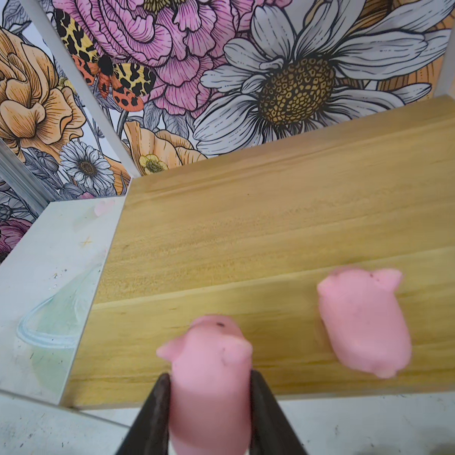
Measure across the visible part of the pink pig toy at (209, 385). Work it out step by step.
Physical size ≈ 2.6 cm
Edges: (171, 385), (249, 385)
Apparent size = 249 − 171 = 78 px
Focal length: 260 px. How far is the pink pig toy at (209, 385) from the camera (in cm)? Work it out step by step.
Distance from the camera = focal length × physical size / apparent size = 260 × 2.6 / 78 = 8.7 cm
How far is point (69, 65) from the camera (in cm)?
19.9
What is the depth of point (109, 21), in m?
0.353
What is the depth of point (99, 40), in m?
0.373
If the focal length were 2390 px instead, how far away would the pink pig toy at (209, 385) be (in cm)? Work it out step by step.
Distance from the camera = focal length × physical size / apparent size = 2390 × 2.6 / 78 = 79.7 cm
